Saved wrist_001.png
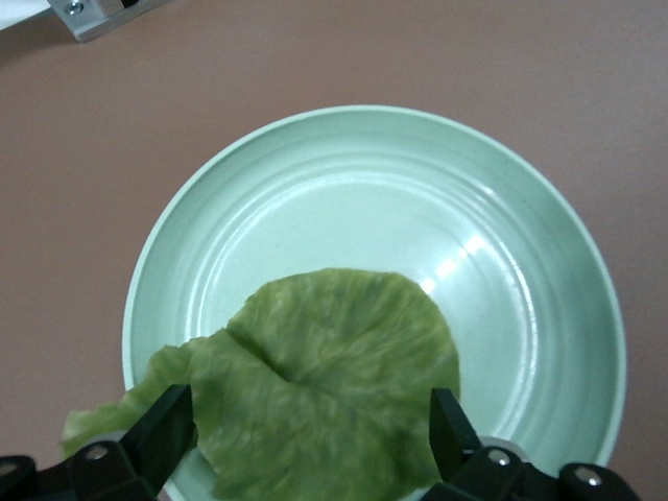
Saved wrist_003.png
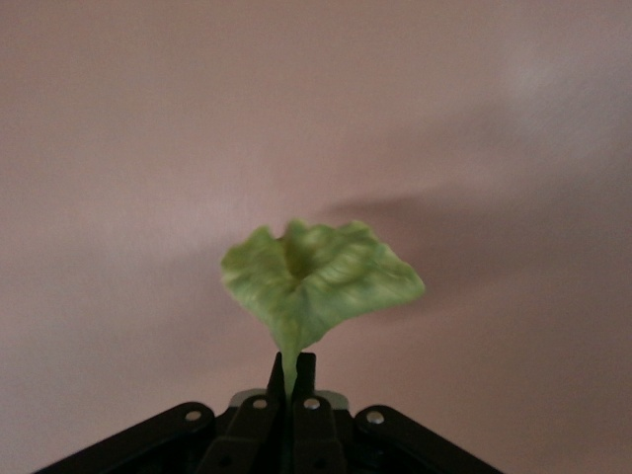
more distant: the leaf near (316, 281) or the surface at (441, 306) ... surface at (441, 306)
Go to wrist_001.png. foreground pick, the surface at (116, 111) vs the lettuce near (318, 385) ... lettuce near (318, 385)
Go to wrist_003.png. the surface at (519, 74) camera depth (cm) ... 26.7
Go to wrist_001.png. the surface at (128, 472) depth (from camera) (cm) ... 9.5
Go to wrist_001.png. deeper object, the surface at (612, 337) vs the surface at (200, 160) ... surface at (200, 160)
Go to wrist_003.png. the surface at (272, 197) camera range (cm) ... 29.5
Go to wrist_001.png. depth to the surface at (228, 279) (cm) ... 18.7
